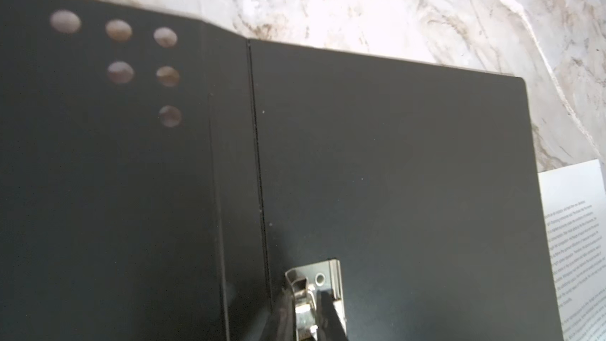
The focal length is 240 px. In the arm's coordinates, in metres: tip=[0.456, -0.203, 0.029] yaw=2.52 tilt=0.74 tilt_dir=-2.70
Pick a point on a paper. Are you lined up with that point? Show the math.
Paper: at (584, 255)
Where the gripper would land, going straight down: (290, 297)
Offset right in the image ≈ 0.299 m
Offset up in the image ≈ -0.004 m
Image right, in the arm's axes = (cos(yaw), sin(yaw)) = (cos(2.52), sin(2.52)) = (-0.813, 0.582)
Image up, in the arm's axes = (-sin(yaw), cos(yaw)) = (-0.582, -0.813)
Move = offset right × image right + offset up × image up = 0.299 × (-0.813, 0.582) + (-0.004) × (-0.582, -0.813) = (-0.241, 0.177) m
Goal = tip + move = (0.456, -0.203) + (-0.241, 0.177) = (0.215, -0.026) m
Distance to move = √((-0.241)² + 0.177²) = 0.299 m
Lined up (within 0.02 m)? 0.299 ≥ 0.02, so no
